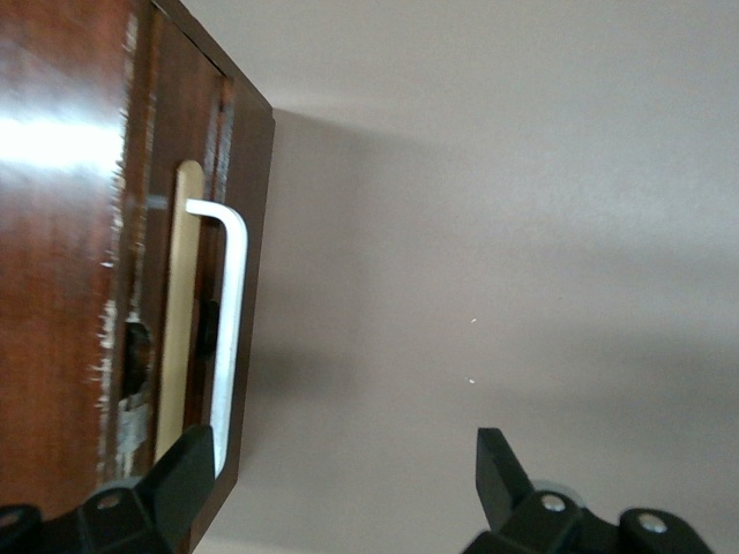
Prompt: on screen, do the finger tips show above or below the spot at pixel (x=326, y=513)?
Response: above

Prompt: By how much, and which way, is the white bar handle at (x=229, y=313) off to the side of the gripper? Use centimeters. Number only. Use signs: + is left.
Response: +6.9

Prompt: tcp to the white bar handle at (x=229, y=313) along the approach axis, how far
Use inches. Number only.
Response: 3.4

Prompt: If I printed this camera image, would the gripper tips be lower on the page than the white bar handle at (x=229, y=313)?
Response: yes

